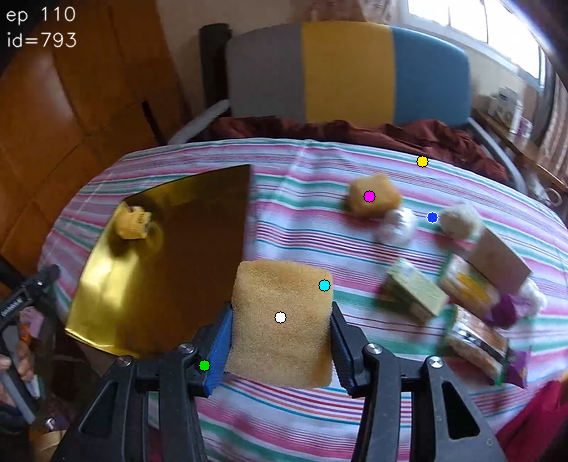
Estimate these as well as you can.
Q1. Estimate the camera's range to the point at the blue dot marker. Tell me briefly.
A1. 27.3 cm or so.

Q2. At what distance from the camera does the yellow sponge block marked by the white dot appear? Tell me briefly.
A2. I'd say 9.8 cm.

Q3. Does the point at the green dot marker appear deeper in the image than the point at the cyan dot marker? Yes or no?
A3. no

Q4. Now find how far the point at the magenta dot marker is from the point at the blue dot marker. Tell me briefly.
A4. roughly 11.8 cm

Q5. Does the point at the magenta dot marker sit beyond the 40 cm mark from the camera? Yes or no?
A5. no

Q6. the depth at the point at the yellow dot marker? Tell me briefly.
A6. Depth: 35.7 cm.

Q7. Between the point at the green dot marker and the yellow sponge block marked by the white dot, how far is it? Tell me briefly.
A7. roughly 4.3 cm

